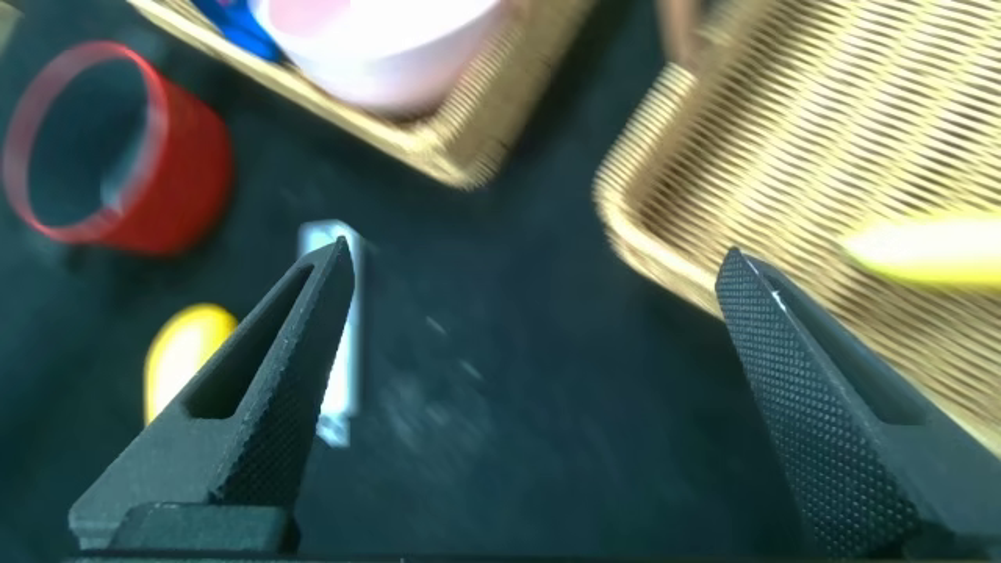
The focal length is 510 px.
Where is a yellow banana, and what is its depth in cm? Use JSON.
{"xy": [931, 258], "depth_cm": 22.0}
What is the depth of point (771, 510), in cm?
26.2
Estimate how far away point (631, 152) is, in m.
0.246
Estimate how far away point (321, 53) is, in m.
0.262
